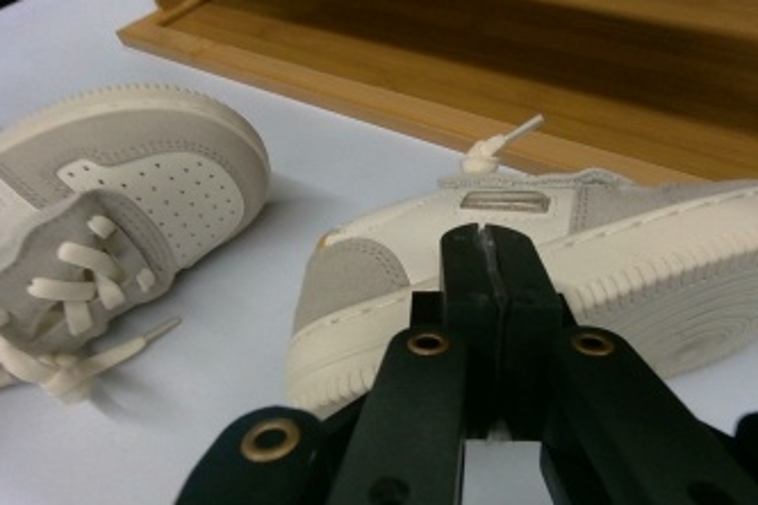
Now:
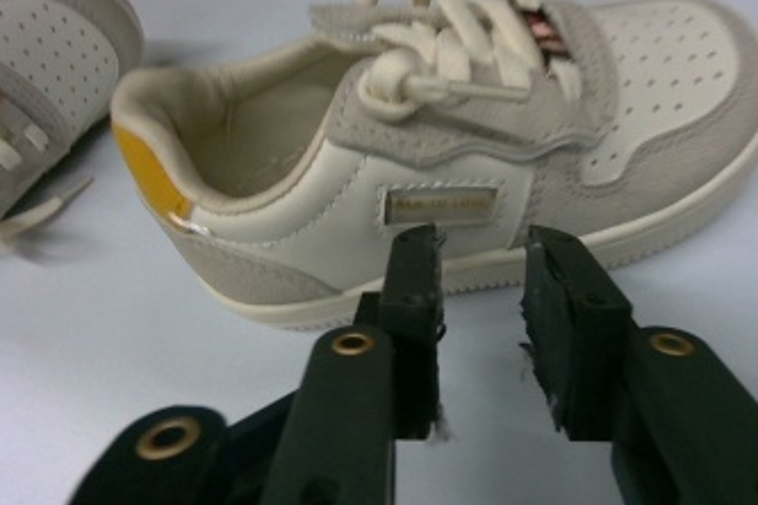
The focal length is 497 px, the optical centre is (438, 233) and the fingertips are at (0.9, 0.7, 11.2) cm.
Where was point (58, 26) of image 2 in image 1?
[203, 180]
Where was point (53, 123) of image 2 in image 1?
[163, 265]
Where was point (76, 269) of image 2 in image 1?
[142, 431]
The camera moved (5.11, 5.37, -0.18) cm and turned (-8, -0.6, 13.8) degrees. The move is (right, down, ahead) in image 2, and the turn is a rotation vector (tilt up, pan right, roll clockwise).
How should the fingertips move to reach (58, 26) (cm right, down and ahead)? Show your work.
Match in image 1: (203, 180)
Lens distortion: small
Without the rotation = (203, 180) rotated by (8, 0.6, -13.8) degrees = (191, 168)
Parallax in y = 168 - 26 = 142 px
Pixels from centre = 168 - 233 = -65 px
Depth = (focal length * move down - pixels from centre * move ahead) / parallax = (497 * 5.37 - (-65) * (-0.18)) / 142 = (2668.89 - 11.7) / 142 = 2657.19 / 142 = 18.7 cm
Right of the camera: about -14.5 cm
Down from the camera: about -7.9 cm
Offset = (right, down, depth) - fingertips = (-14.5, -7.9, 18.7) - (0.9, 0.7, 11.2) = (-15.4, -8.6, 7.5) cm
Would closing now pinch that exact spot? no
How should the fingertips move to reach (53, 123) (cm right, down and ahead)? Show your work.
Match in image 1: (163, 265)
Lens distortion: small
Without the rotation = (163, 265) rotated by (8, 0.6, -13.8) degrees = (179, 259)
Parallax in y = 259 - 123 = 136 px
Pixels from centre = 259 - 233 = 26 px
Depth = (focal length * move down - pixels from centre * move ahead) / parallax = (497 * 5.37 - 26 * (-0.18)) / 136 = (2668.89 - (-4.68)) / 136 = 2673.57 / 136 = 19.7 cm
Right of the camera: about -15.5 cm
Down from the camera: about -4.4 cm
Offset = (right, down, depth) - fingertips = (-15.5, -4.4, 19.7) - (0.9, 0.7, 11.2) = (-16.4, -5.1, 8.5) cm
Would closing now pinch that exact spot? no
